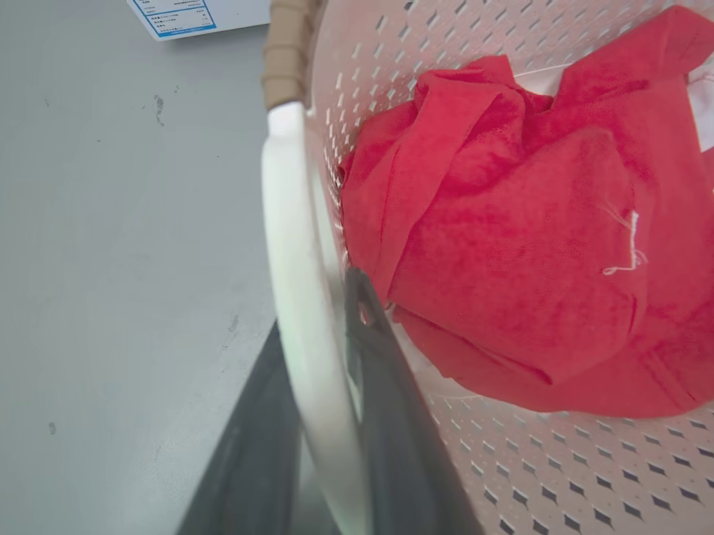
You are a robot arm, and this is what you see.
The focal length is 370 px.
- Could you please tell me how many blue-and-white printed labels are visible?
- There is one blue-and-white label in view.
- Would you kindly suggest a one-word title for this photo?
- Laundry
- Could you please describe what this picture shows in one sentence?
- A crumpled red cloth lies inside a pale basket full of small holes, with a dark gripper at the basket's rim and a grey floor beside it.
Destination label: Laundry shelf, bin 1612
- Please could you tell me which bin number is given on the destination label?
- Bin 1612
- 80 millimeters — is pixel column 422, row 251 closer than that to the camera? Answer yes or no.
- No.
